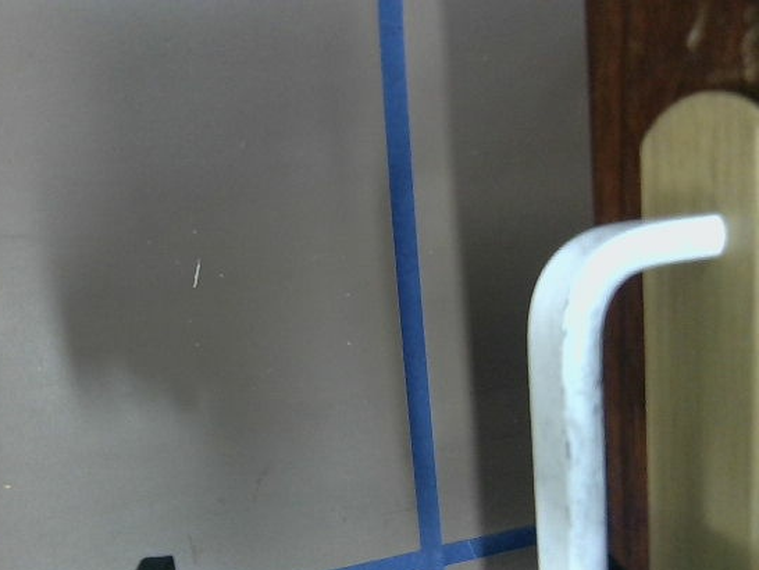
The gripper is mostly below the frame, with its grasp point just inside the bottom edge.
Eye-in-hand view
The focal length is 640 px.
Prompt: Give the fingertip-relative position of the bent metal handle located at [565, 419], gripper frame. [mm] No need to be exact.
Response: Right by 37 mm, up by 44 mm and back by 26 mm

